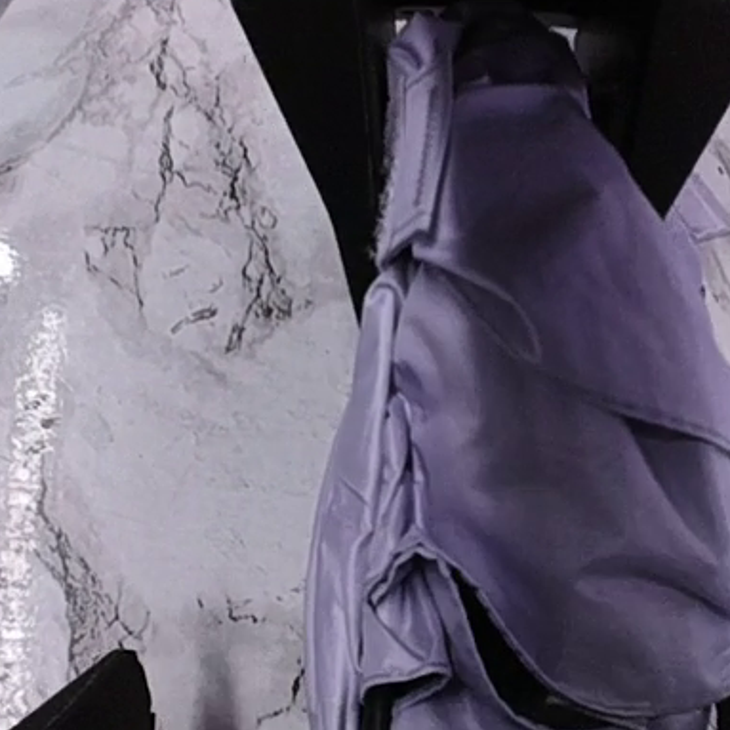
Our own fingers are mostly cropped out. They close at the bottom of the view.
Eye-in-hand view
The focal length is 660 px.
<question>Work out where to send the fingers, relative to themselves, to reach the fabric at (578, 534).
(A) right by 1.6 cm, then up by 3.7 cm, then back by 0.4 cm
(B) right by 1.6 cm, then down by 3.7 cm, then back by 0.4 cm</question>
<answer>(A) right by 1.6 cm, then up by 3.7 cm, then back by 0.4 cm</answer>
